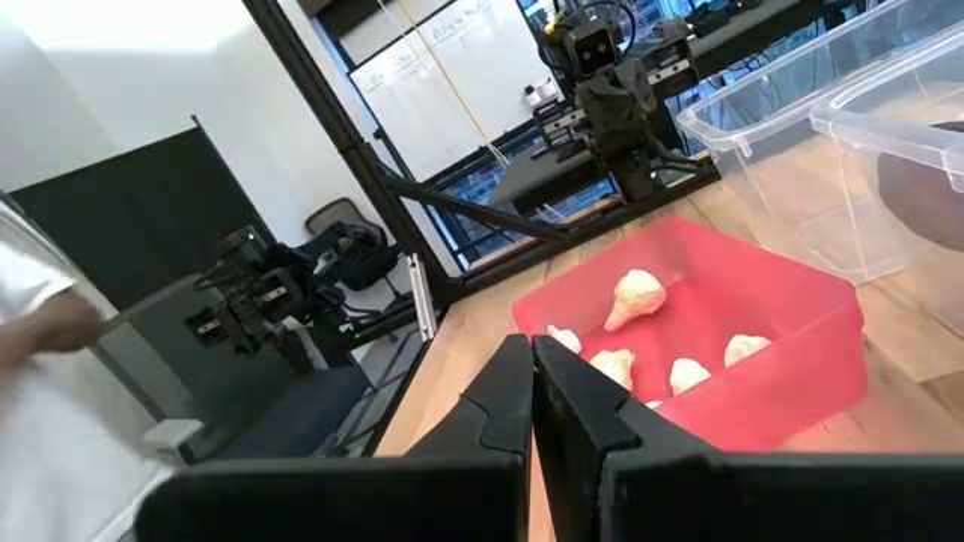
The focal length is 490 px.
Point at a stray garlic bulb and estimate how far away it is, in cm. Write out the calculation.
Position in the image: (640, 292)
Edge pixels: (604, 328), (654, 278)
Apparent span = sqrt((654 - 604)**2 + (328 - 278)**2) = 71 px
True span ~ 6.8 cm
Distance from the camera = focal length * true span / apparent span = 490 * 6.8 / 71 = 46.9 cm
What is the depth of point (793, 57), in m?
0.441
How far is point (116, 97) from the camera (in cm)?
243.7
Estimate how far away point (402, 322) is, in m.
0.900
